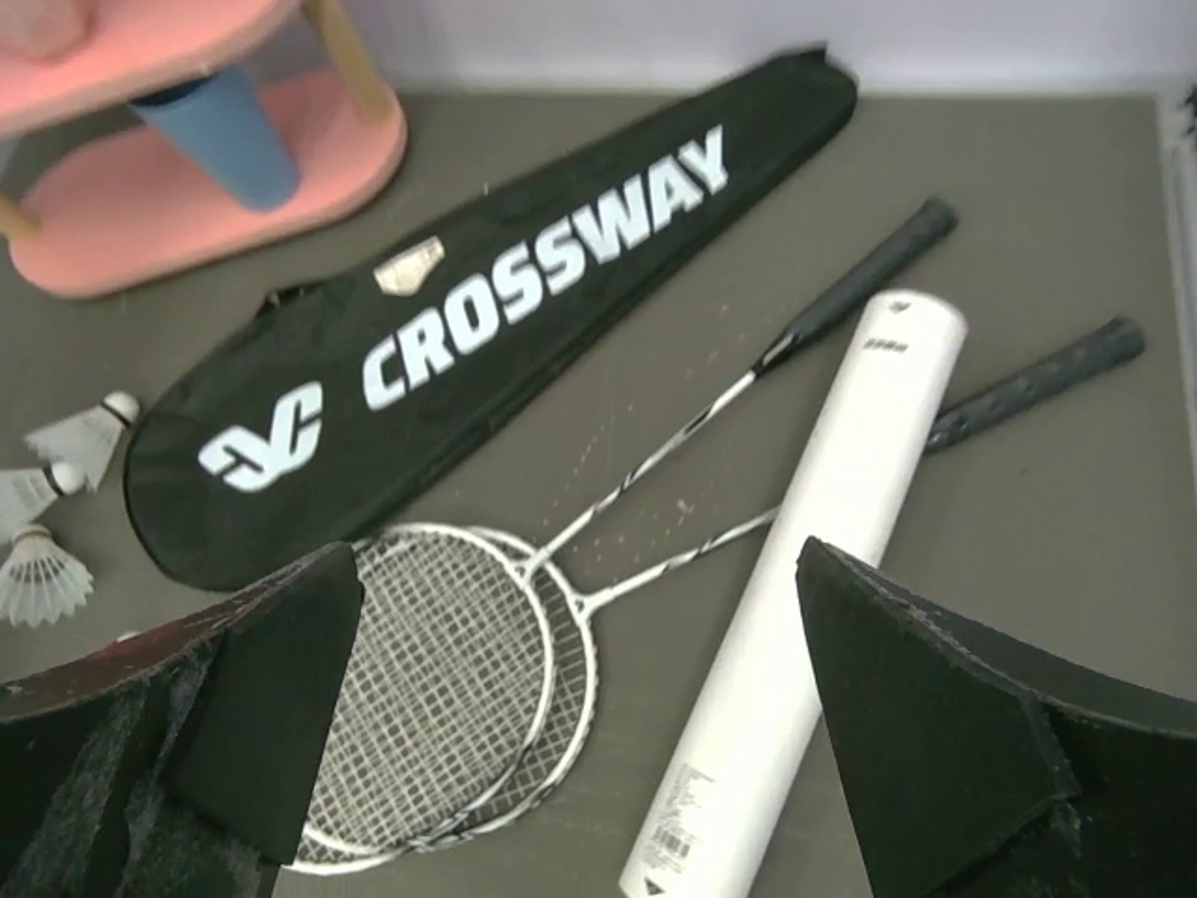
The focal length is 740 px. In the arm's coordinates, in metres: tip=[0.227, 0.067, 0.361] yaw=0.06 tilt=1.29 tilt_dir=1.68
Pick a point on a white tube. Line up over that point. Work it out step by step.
White tube: at (704, 837)
Where the gripper would land: (677, 706)
Offset right in the picture ≈ 0.014 m
Offset up in the picture ≈ -0.071 m
Picture right, in the arm's axes = (cos(yaw), sin(yaw)) = (cos(0.06), sin(0.06)) = (0.998, 0.060)
Picture up, in the arm's axes = (-sin(yaw), cos(yaw)) = (-0.060, 0.998)
Move = offset right × picture right + offset up × picture up = 0.014 × (0.998, 0.060) + (-0.071) × (-0.060, 0.998) = (0.018, -0.070) m
Goal = tip + move = (0.227, 0.067) + (0.018, -0.070) = (0.245, -0.003) m
Distance to move = √(0.018² + (-0.070)²) = 0.072 m
Lined up already (within 0.02 m)? 0.072 ≥ 0.02, so no
